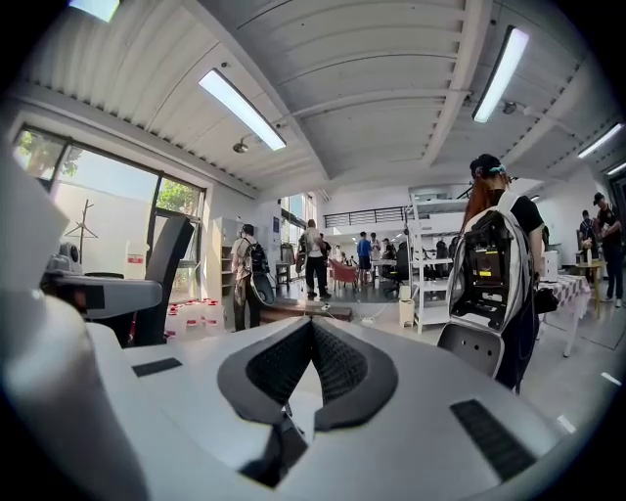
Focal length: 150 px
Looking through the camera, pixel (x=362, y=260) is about 4.15 m away.
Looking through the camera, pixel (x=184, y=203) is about 2.18 m away.
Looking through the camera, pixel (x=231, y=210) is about 2.83 m away.
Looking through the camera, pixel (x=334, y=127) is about 1.70 m away.
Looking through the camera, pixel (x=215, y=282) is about 2.12 m away.
